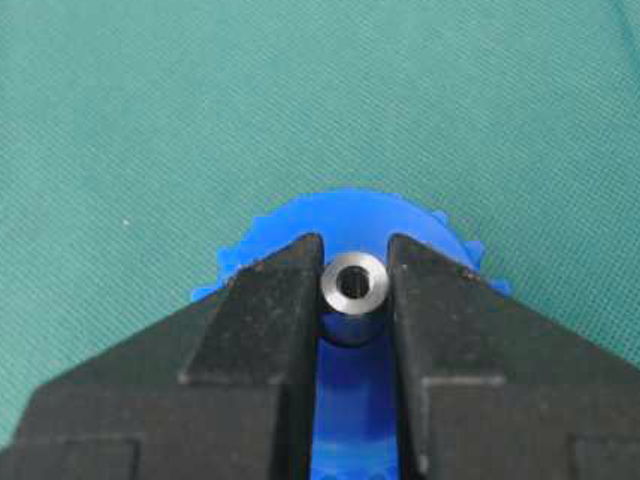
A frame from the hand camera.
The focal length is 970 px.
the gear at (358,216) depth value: 18.1 cm
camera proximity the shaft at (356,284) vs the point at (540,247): the shaft at (356,284)
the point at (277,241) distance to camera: 17.9 cm
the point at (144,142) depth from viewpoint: 24.0 cm
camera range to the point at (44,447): 8.3 cm
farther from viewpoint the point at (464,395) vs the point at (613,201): the point at (613,201)
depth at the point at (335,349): 16.2 cm
